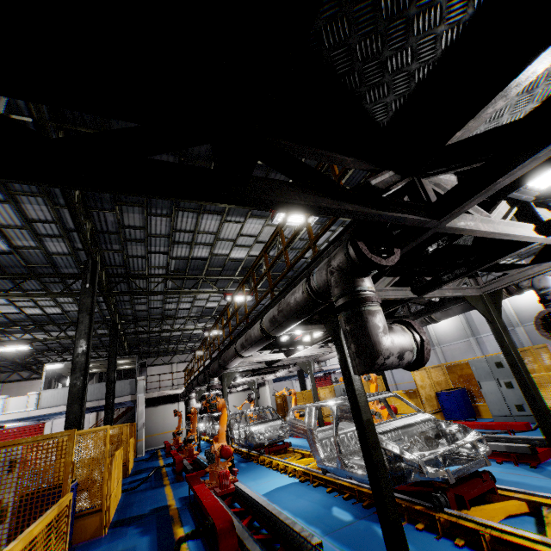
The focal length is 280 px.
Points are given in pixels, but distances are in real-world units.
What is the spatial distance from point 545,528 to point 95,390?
24.5m

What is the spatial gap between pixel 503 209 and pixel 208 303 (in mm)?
18612

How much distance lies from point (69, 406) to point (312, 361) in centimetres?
882

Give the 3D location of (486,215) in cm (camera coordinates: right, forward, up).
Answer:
(242, 315, 68)

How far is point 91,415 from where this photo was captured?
94.5 feet

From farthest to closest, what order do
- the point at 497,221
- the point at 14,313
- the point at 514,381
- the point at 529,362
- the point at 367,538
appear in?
1. the point at 14,313
2. the point at 514,381
3. the point at 529,362
4. the point at 367,538
5. the point at 497,221

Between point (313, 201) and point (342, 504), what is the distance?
628 cm

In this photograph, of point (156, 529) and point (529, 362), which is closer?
point (156, 529)

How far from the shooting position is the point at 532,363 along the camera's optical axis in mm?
8516

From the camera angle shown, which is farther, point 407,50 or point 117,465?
point 117,465

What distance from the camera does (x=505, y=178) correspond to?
2.13 meters

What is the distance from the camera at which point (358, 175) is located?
10.4m

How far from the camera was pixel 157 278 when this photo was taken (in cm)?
1518

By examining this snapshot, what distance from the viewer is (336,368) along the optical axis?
2872 centimetres

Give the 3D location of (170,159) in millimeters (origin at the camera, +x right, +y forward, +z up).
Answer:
(-3185, 8320, 3497)

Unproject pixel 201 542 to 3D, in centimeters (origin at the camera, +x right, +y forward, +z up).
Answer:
(-135, 504, -489)

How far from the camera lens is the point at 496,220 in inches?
124

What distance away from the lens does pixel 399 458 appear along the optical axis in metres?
4.76

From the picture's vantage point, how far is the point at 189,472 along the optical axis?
994cm

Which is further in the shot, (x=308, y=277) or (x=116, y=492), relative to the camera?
(x=116, y=492)

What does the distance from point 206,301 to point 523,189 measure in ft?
60.7

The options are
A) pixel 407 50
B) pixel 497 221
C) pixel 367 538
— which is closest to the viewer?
pixel 407 50

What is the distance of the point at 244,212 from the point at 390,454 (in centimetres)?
919
